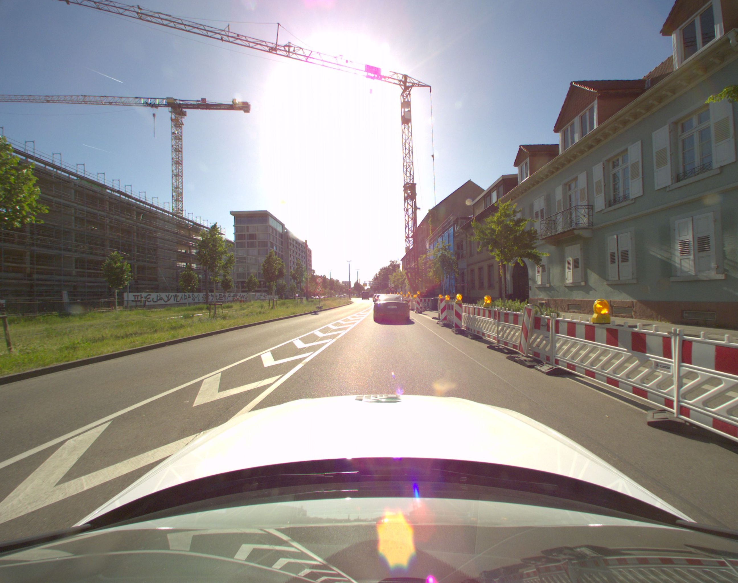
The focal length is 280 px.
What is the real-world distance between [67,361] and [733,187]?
18.3 metres

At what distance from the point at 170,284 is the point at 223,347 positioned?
6760 centimetres

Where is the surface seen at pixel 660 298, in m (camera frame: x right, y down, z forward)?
(10.89, 0.33, 10.49)

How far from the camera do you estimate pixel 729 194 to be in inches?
332

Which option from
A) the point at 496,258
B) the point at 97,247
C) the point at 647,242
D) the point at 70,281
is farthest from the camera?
the point at 97,247

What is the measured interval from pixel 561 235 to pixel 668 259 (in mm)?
5183

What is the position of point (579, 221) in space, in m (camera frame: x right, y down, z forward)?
(11.19, -3.68, 15.07)

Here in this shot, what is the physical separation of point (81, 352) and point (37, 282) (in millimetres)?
48828

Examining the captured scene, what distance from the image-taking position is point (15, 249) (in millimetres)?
33477

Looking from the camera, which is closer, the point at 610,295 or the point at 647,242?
the point at 647,242

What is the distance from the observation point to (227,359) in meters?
6.51

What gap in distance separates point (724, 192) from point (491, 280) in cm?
1705

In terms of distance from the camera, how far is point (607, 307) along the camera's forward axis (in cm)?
1284

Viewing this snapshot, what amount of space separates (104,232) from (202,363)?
5976cm

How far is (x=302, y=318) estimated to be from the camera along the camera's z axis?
56.2 feet

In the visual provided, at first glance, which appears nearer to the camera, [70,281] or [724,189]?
[724,189]

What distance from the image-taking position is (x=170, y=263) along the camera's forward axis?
203 ft

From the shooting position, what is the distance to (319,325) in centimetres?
1309

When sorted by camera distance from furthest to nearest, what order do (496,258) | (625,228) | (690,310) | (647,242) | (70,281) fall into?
(70,281) > (496,258) > (625,228) > (647,242) > (690,310)

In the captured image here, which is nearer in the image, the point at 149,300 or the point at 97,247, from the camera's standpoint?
the point at 149,300

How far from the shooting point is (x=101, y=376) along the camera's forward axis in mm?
5242

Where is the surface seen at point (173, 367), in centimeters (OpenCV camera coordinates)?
(-420, 161, 577)

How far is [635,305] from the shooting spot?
11.5 meters
